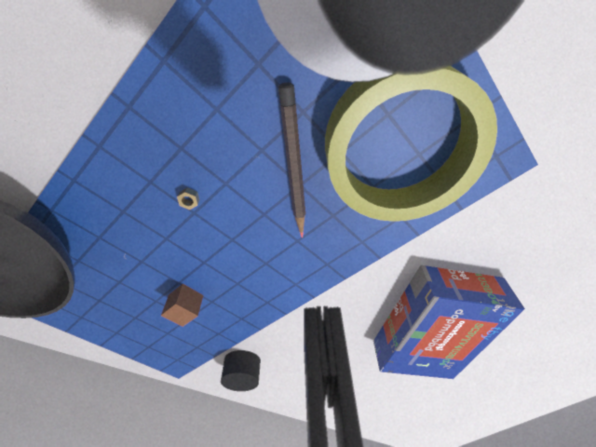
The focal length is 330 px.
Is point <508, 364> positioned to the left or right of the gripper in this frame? Right
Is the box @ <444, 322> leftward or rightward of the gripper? Right
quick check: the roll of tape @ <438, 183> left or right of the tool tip Right
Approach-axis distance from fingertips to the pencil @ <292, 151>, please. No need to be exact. 118 mm
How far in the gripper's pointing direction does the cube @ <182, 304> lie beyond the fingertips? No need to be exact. 115 mm
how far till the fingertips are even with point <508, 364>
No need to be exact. 142 mm
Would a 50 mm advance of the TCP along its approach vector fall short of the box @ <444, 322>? Yes
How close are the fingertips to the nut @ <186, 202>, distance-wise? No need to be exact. 155 mm
